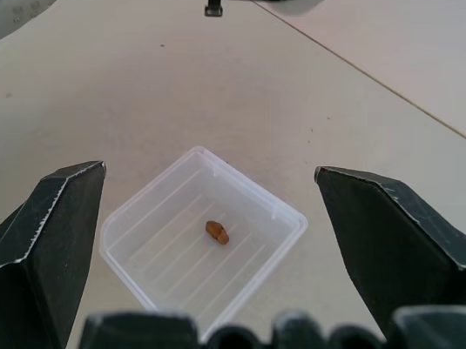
**Question:** For a 0.23 m opening, is the box narrow enough?
[a] No
[b] Yes
**Answer:** b

